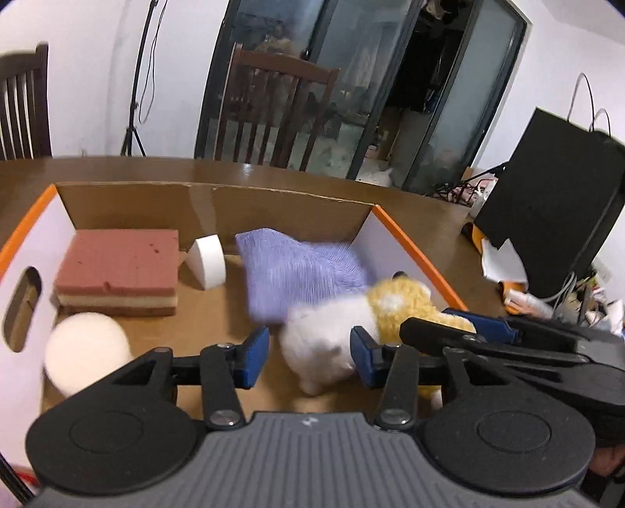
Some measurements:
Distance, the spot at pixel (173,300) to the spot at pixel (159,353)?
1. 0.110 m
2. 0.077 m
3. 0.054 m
1
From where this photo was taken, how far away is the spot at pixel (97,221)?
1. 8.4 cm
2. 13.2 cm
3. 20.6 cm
3
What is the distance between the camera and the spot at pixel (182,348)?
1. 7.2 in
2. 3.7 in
1
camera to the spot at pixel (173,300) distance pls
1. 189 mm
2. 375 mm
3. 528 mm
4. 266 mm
1
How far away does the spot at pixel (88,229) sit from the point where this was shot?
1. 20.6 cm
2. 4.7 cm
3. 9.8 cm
1
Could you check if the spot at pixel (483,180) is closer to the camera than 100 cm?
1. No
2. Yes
1
